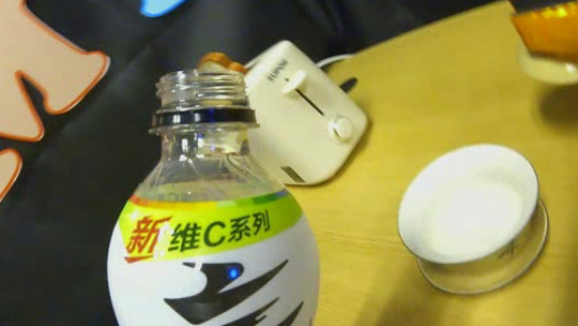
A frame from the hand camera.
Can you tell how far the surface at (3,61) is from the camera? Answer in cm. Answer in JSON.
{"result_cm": 43.5}
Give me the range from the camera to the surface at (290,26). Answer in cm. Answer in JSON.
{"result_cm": 78.5}
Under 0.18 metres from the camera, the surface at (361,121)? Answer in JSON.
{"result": false}
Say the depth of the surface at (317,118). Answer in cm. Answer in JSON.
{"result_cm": 40.0}
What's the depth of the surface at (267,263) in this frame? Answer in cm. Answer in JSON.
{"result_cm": 7.5}
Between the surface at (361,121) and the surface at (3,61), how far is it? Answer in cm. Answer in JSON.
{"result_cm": 61.7}
